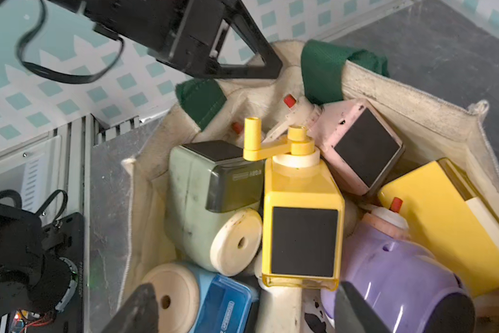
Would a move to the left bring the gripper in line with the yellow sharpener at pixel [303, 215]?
No
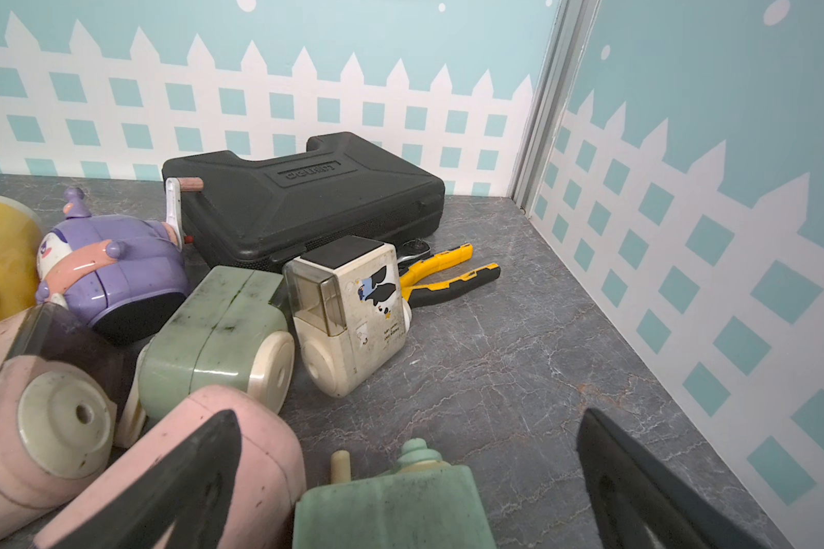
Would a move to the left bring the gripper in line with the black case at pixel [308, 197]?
Yes
